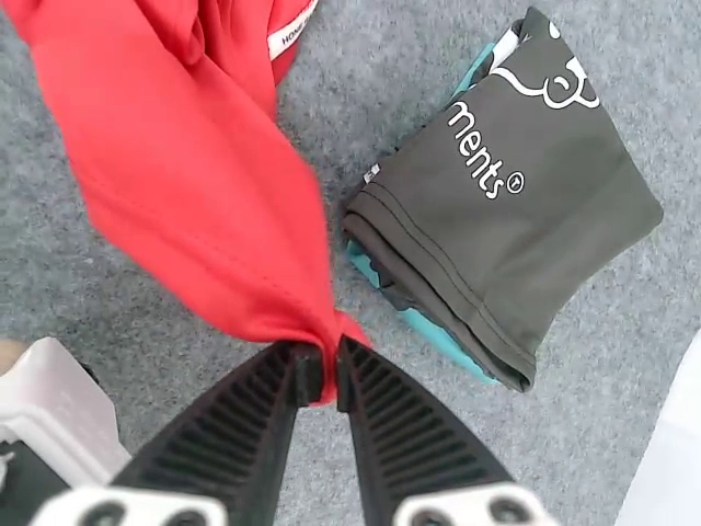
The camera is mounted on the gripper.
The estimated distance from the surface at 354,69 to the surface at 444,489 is 22.4 cm.
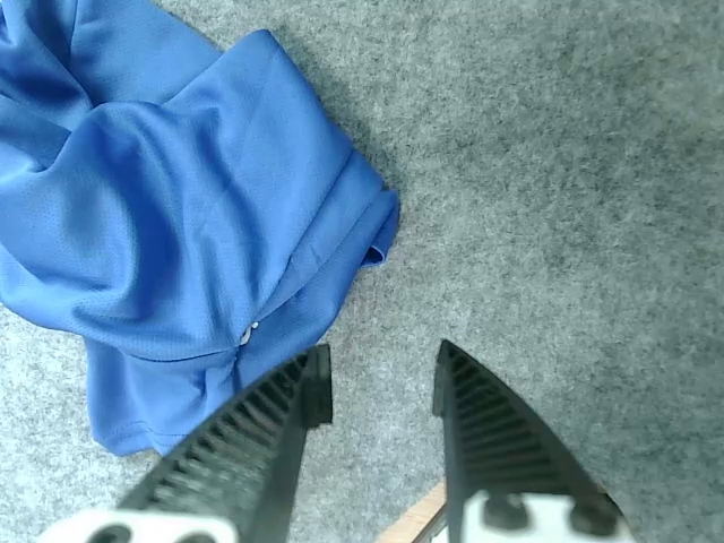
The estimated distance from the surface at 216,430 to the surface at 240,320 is 10.2 cm.
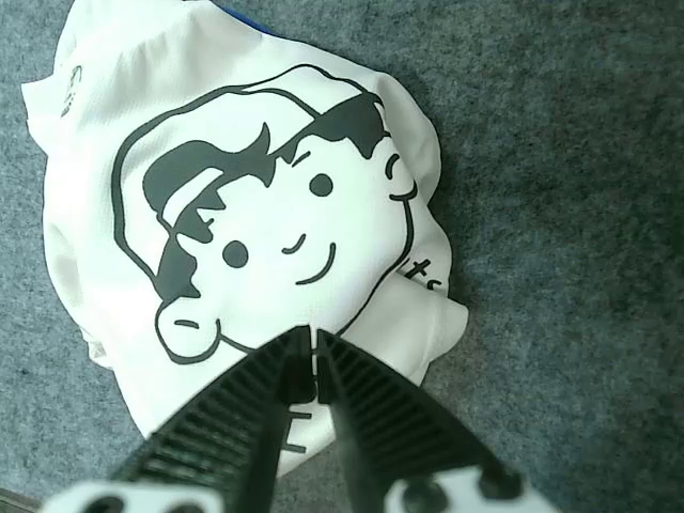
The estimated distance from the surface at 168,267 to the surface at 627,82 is 21.5 cm.
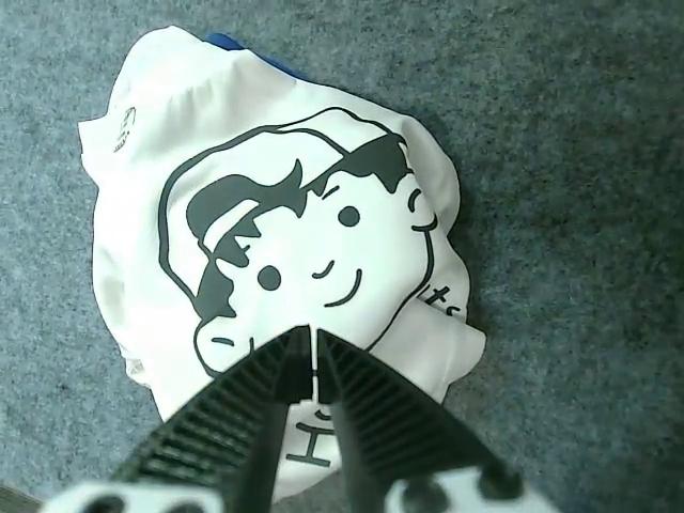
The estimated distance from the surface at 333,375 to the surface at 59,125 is 28.5 cm.
